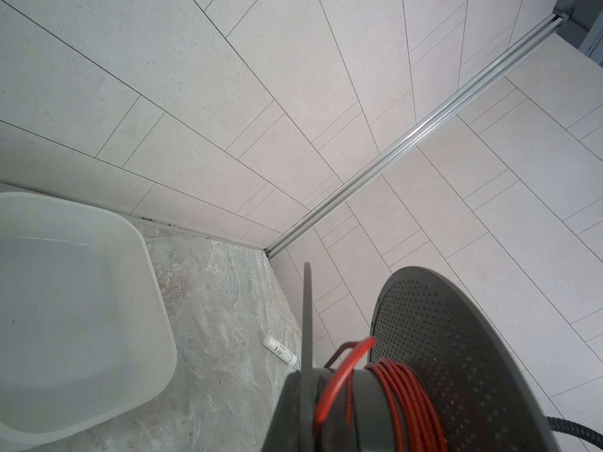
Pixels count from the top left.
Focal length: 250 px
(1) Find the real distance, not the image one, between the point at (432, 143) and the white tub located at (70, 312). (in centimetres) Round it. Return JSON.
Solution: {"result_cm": 85}
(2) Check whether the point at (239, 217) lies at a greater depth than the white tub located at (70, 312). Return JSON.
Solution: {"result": true}
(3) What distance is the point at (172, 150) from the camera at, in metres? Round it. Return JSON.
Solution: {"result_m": 0.44}
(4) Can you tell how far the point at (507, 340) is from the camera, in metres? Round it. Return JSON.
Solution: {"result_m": 0.58}
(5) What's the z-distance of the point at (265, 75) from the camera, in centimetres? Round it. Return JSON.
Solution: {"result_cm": 42}
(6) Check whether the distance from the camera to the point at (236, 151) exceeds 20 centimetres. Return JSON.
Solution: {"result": true}
